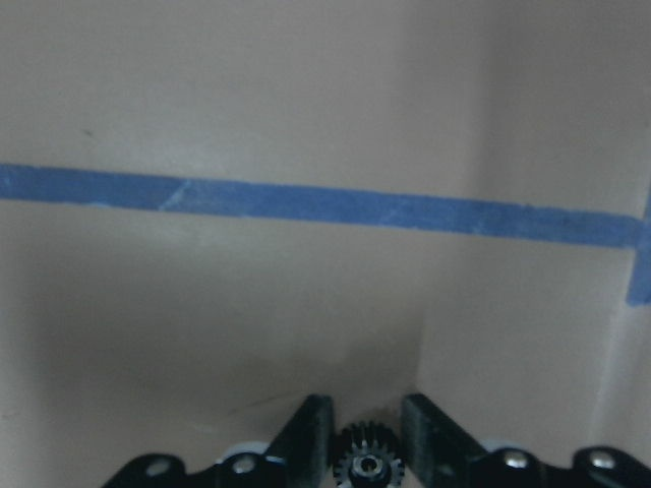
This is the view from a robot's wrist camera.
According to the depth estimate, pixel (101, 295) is 5.6 inches from the camera.
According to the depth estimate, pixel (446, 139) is 5.2 inches from the camera.
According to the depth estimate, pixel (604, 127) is 5.2 inches from the camera.
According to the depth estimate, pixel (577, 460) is 3.9 inches from the camera.
